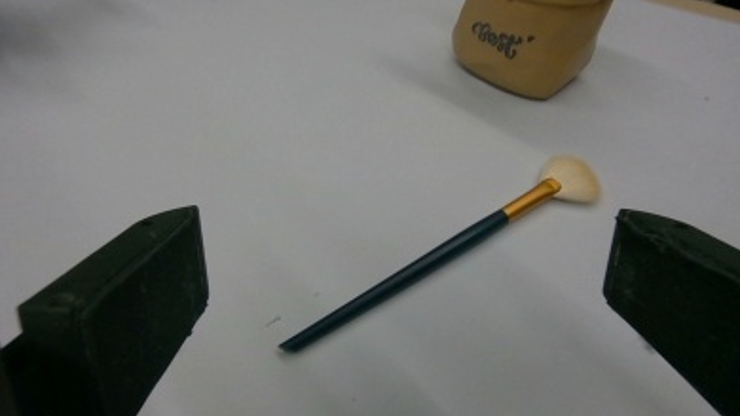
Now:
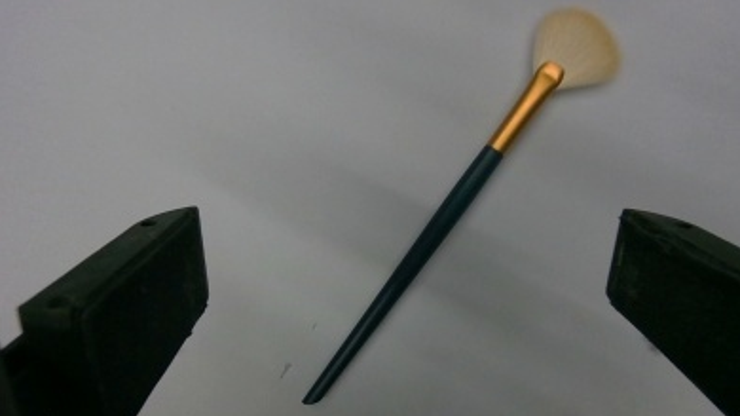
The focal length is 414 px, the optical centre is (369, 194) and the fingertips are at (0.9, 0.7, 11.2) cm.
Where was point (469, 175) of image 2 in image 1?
[482, 222]
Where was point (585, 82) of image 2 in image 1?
[575, 198]
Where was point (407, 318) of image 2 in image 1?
[398, 310]
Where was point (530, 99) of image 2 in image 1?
[536, 193]
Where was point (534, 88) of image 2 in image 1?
[538, 189]
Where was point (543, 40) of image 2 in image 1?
[549, 167]
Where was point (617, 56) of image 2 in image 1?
[599, 189]
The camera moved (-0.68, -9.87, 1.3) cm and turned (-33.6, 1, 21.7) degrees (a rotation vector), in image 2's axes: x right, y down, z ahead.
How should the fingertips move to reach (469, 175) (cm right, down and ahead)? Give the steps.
Match in image 1: (482, 222)
Lens distortion: small
Corrected for the turn = (482, 222) rotated by (33.6, -1, -21.7) degrees = (445, -90)
Shift in y = -90 - 175 = -265 px
Pixels from centre = -90 - 194 = -284 px
Depth = (focal length * move down - pixels from centre * move ahead) / shift = (414 * (-9.87) - (-284) * 1.3) / (-265) = (-4086.18 - (-369.2)) / (-265) = -3716.98 / (-265) = 14.0 cm
Right of the camera = (x - centre x) * depth / focal length = (469 - 369) * 14.0 / 414 = 3.4 cm
Down from the camera = (y - centre y) * depth / focal length = (175 - 194) * 14.0 / 414 = -0.6 cm
Offset = (right, down, depth) - fingertips = (3.4, -0.6, 14.0) - (0.9, 0.7, 11.2) = (2.5, -1.3, 2.8) cm
Is that point where the fingertips would close? no
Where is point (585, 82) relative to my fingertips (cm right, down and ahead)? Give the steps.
Match in image 1: (575, 198)
Lens distortion: small
Corrected for the turn = (575, 198) rotated by (33.6, -1, -21.7) degrees = (548, -173)
Shift in y = -173 - 82 = -255 px
Pixels from centre = -173 - 194 = -367 px
Depth = (focal length * move down - pixels from centre * move ahead) / shift = (414 * (-9.87) - (-367) * 1.3) / (-255) = (-4086.18 - (-477.1)) / (-255) = -3609.08 / (-255) = 14.2 cm
Right of the camera = (x - centre x) * depth / focal length = (585 - 369) * 14.2 / 414 = 7.4 cm
Down from the camera = (y - centre y) * depth / focal length = (82 - 194) * 14.2 / 414 = -3.8 cm
Offset = (right, down, depth) - fingertips = (7.4, -3.8, 14.2) - (0.9, 0.7, 11.2) = (6.5, -4.5, 3.0) cm
Is that point where the fingertips would close? no
